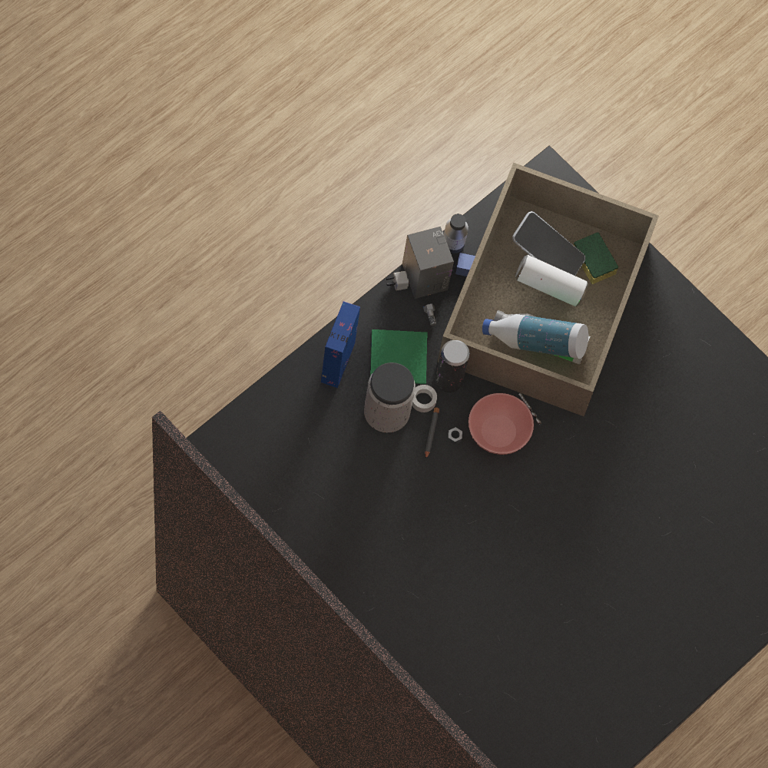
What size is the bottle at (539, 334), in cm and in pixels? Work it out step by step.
Actual span: about 20.7 cm
Edge pixels: (482, 326), (588, 342)
Apparent span = sqrt((588 - 482)^2 + (342 - 326)^2) = 107 px
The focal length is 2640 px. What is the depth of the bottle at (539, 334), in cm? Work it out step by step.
Depth = focal length * actual span / apparent span = 2640 * 20.7 / 107 = 510.7 cm
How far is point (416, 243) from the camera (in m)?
5.020
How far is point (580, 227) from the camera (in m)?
5.198
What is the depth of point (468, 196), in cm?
608.6
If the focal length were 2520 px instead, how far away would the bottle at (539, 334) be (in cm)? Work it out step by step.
Depth = focal length * actual span / apparent span = 2520 * 20.7 / 107 = 487.5 cm
